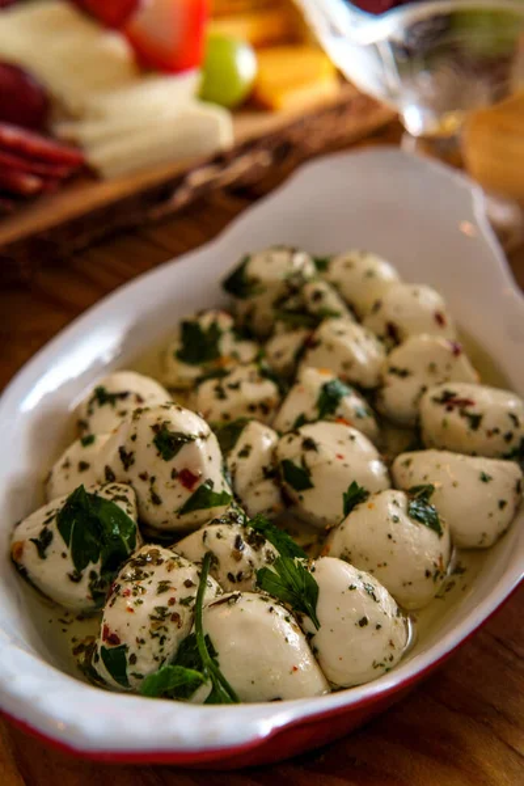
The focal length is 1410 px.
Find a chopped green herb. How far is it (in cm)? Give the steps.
Location: (96, 532)
Edges: (70, 494), (119, 565)
Size in the image = sqrt((119 - 70)**2 + (565 - 494)**2) = 86 px
Physical size ~ 1.8 cm
Depth = focal length * physical size / size in the image = 1410 * 1.8 / 86 = 29.5 cm
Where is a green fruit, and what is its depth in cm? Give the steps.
Location: (228, 71)
Edges: (224, 105), (231, 38)
Size in the image = sqrt((231 - 224)**2 + (105 - 38)**2) = 67 px
Physical size ~ 2.4 cm
Depth = focal length * physical size / size in the image = 1410 * 2.4 / 67 = 50.5 cm
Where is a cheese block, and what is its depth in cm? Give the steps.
Location: (294, 77)
Edges: (256, 81), (336, 74)
Size in the image = sqrt((336 - 256)**2 + (81 - 74)**2) = 80 px
Physical size ~ 2.9 cm
Depth = focal length * physical size / size in the image = 1410 * 2.9 / 80 = 51.1 cm
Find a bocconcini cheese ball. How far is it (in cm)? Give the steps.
Location: (147, 616)
Edges: (109, 685), (180, 556)
Size in the image = sqrt((180 - 109)**2 + (685 - 556)**2) = 147 px
Physical size ~ 2.9 cm
Depth = focal length * physical size / size in the image = 1410 * 2.9 / 147 = 27.8 cm
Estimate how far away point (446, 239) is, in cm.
40.4
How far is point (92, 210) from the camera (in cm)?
44.9
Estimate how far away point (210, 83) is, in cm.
50.7
